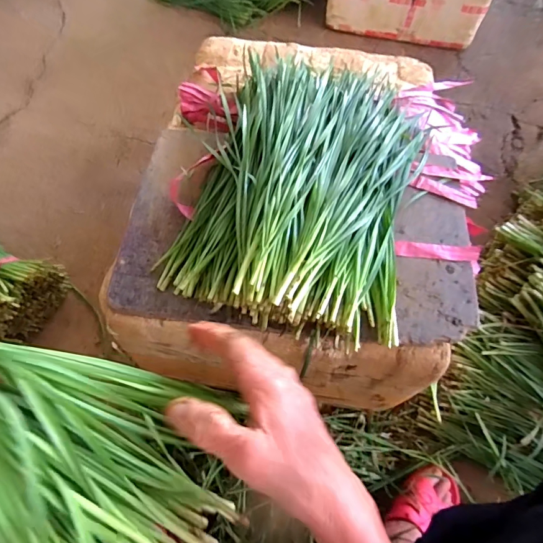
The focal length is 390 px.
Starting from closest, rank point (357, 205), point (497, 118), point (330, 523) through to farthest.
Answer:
1. point (330, 523)
2. point (357, 205)
3. point (497, 118)

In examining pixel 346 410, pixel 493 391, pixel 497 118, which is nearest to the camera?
pixel 493 391

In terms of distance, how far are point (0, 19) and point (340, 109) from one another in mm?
1289

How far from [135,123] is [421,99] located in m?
0.709

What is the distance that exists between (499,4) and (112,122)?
122.4 centimetres

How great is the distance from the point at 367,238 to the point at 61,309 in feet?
2.091

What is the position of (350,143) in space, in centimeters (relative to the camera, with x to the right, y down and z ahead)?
(10.2, -16.5, 50.6)

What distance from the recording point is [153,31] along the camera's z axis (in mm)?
1172

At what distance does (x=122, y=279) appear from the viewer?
0.460 m

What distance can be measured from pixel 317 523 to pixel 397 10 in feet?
4.131

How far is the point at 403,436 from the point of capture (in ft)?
2.195

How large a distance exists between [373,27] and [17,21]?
108.6 cm

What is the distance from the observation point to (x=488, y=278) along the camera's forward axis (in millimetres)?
654

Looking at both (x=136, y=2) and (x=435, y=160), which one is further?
(x=136, y=2)

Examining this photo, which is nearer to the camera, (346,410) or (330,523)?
(330,523)

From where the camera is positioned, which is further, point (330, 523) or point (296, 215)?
point (296, 215)

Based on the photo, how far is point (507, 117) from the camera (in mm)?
1021

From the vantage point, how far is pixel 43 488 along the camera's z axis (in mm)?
217

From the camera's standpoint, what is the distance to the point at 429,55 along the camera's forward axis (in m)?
1.147

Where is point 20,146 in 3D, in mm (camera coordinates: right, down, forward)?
(-609, -302, 948)

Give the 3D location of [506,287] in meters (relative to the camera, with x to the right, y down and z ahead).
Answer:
(0.385, 0.026, 0.643)

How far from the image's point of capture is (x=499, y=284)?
0.644 meters

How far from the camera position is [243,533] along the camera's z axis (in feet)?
1.946
